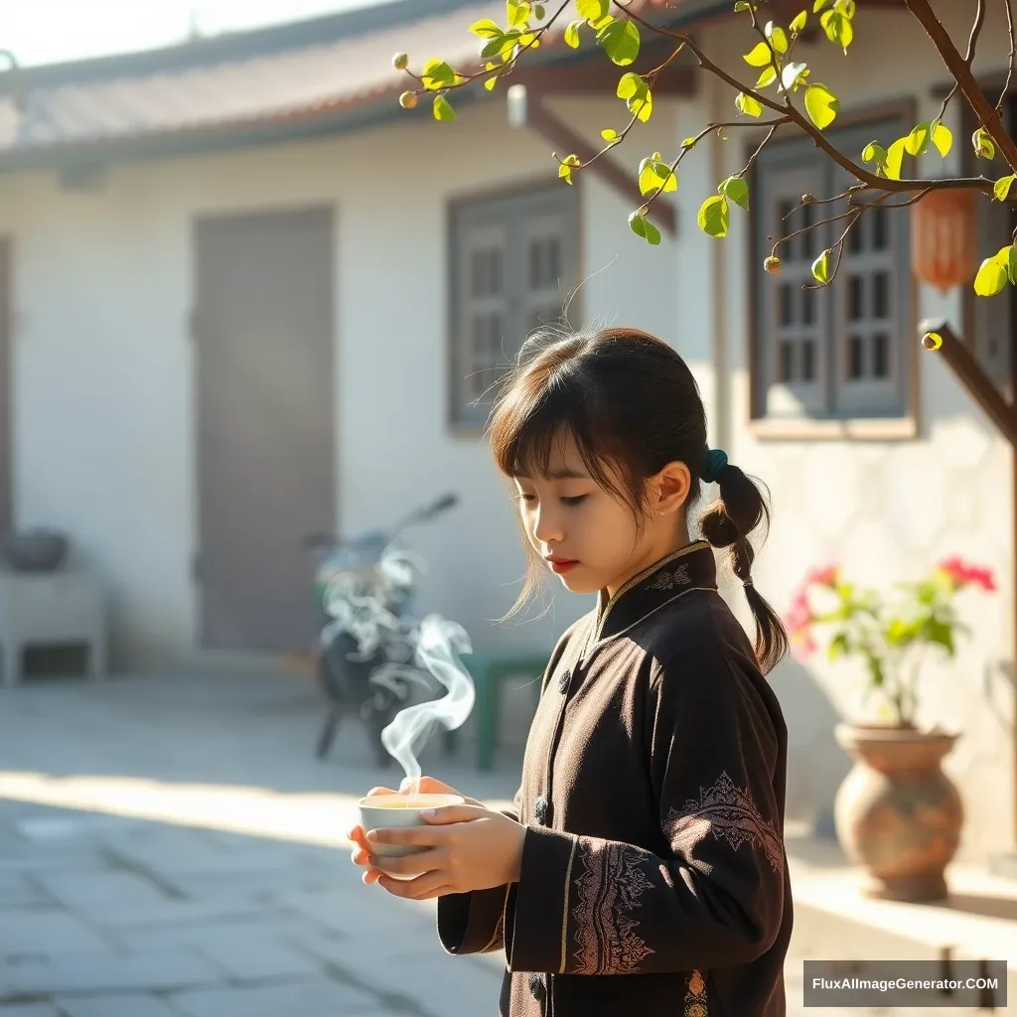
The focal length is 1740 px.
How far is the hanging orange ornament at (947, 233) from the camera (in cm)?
491.0
